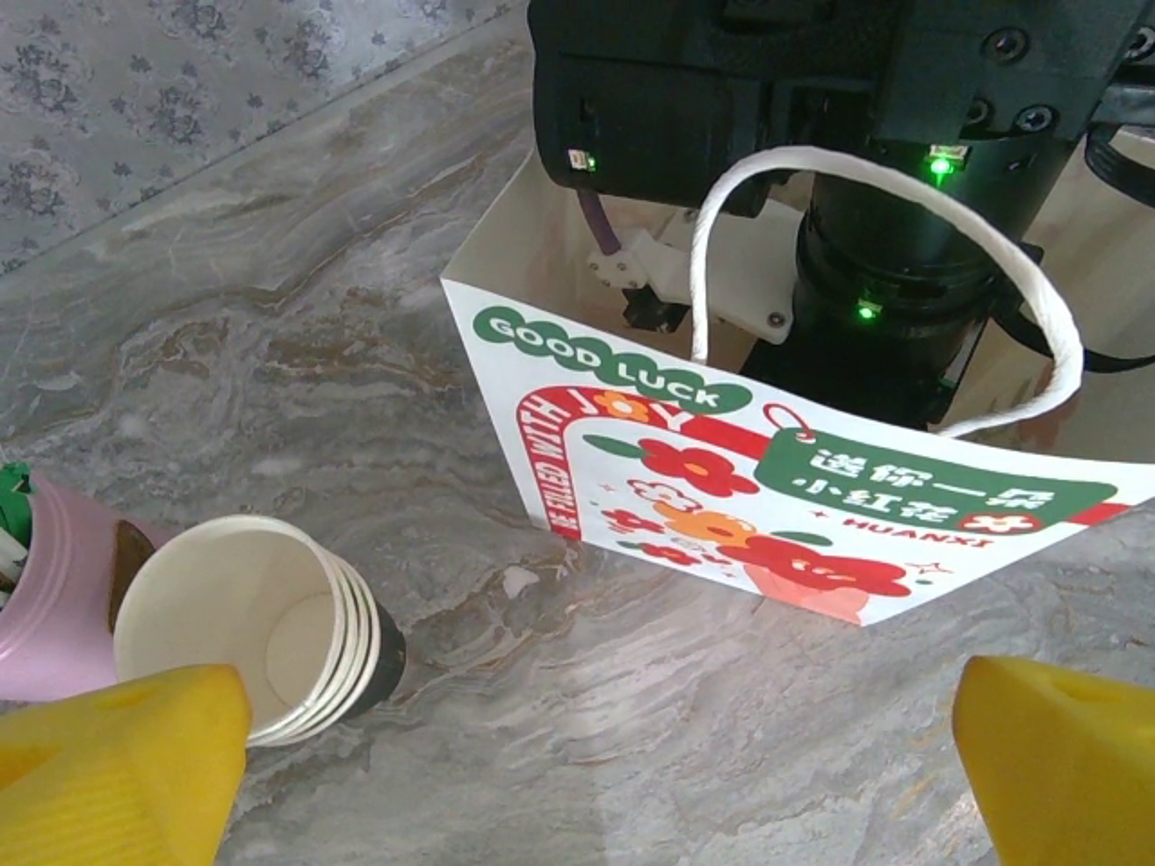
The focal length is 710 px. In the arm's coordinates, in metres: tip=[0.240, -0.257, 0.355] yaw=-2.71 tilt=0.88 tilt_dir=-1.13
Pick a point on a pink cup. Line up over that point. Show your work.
Pink cup: pixel (55, 621)
Spot straight below the gripper: (602, 744)
Offset right in the picture ~ -0.238 m
Offset up in the picture ~ 0.046 m
Picture right, in the arm's axes = (cos(yaw), sin(yaw)) = (cos(-2.71), sin(-2.71)) = (-0.908, -0.418)
Picture up, in the arm's axes = (-sin(yaw), cos(yaw)) = (0.418, -0.908)
Move = offset right * picture right + offset up * picture up = -0.238 * (-0.908, -0.418) + 0.046 * (0.418, -0.908) = (0.235, 0.058) m
Goal = tip + move = (0.240, -0.257) + (0.235, 0.058) = (0.475, -0.199) m
Distance to move = sqrt(0.235**2 + 0.058**2) = 0.242 m
Lined up before the move (within 0.02 m)? 0.242 >= 0.02, so no
